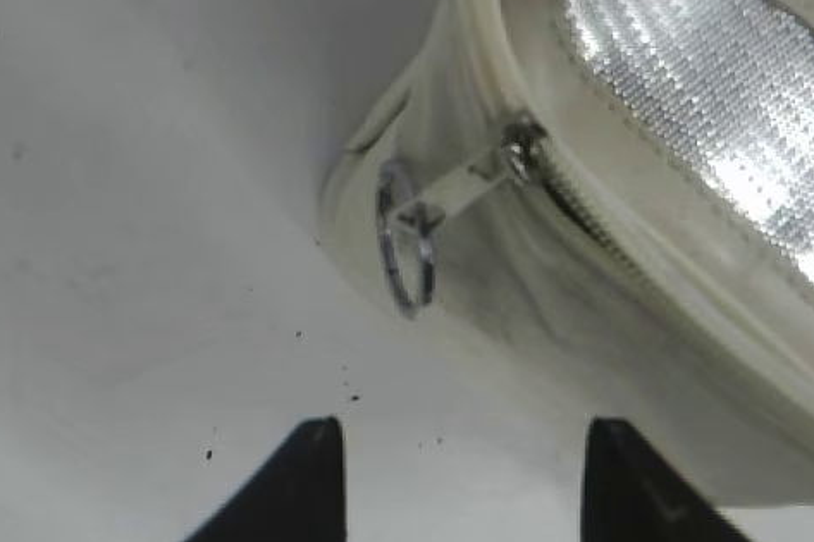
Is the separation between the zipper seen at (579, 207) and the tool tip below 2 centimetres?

no

